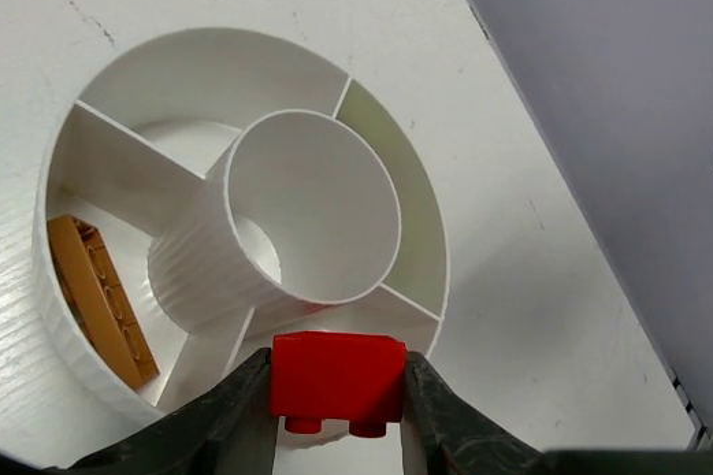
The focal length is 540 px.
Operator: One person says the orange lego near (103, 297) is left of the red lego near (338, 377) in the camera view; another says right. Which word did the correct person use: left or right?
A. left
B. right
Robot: A
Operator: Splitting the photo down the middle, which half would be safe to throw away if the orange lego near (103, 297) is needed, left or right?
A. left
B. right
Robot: B
